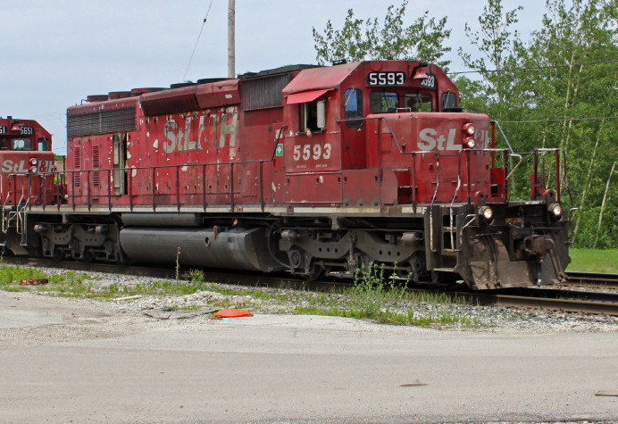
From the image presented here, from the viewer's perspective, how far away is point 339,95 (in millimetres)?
14292

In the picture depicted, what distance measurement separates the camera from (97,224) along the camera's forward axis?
68.6 ft

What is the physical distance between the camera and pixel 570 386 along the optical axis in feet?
22.6

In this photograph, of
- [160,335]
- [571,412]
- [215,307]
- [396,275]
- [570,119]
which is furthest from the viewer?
[570,119]

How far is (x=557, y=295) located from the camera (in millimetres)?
13784

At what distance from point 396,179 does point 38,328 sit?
603cm

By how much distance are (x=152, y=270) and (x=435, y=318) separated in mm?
8999

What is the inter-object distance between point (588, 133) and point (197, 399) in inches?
1220

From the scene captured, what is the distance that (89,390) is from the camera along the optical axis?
682 cm

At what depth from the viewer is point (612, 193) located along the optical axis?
122 ft

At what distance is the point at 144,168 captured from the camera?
63.7 feet

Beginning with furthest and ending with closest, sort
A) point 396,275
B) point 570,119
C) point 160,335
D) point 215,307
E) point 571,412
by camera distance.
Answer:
point 570,119 > point 396,275 > point 215,307 > point 160,335 > point 571,412

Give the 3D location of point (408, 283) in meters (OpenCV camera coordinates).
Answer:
(1.72, 1.24, 14.84)

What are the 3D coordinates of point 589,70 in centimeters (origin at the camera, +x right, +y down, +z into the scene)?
(1172, -590, 3584)

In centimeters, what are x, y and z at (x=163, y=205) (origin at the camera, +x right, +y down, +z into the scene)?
(-319, -14, 1872)

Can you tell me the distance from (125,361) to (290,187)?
7.77m

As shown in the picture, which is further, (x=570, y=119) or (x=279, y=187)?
(x=570, y=119)

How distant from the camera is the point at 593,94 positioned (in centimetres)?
3699

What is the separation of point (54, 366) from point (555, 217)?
28.9 feet

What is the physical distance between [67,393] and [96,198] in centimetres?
1461

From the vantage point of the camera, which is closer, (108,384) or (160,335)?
(108,384)

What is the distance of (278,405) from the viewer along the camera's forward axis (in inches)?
253

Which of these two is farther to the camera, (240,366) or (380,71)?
(380,71)
